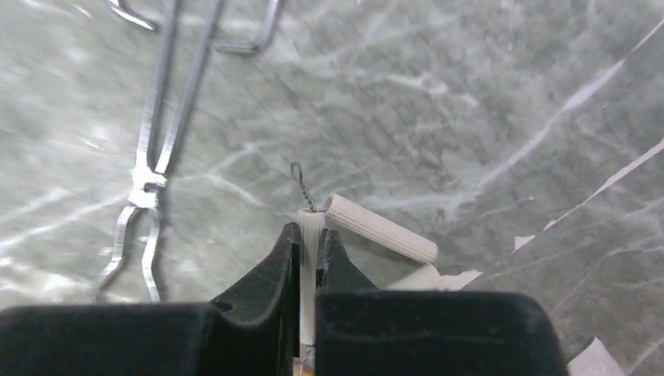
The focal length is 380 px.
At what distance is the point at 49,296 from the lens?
0.184m

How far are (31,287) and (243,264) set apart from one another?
0.347 ft

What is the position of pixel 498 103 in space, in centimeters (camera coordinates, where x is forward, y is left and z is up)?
(17.1, -7.4, 3.8)

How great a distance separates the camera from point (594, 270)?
173 mm

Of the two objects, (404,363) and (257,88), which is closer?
(404,363)

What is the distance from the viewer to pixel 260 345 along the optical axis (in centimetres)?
5.0

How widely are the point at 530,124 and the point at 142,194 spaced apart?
0.180 meters

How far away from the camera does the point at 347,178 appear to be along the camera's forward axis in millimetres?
175

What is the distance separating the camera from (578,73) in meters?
0.169

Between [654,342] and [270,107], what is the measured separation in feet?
0.676

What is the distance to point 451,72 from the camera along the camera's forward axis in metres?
0.171

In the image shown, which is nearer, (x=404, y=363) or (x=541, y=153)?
(x=404, y=363)

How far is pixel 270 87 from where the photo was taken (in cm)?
17.4

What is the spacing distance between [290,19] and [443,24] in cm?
6.8

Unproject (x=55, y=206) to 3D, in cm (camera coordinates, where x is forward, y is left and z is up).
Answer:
(18.1, 13.2, -0.9)

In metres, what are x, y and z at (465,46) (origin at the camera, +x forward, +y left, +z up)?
(0.170, -0.059, 0.063)

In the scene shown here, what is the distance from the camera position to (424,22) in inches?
6.69

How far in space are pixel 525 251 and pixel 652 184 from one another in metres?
0.063

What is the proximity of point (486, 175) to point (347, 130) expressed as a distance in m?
0.066

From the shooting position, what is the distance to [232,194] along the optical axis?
0.178 metres

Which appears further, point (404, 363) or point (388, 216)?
point (388, 216)
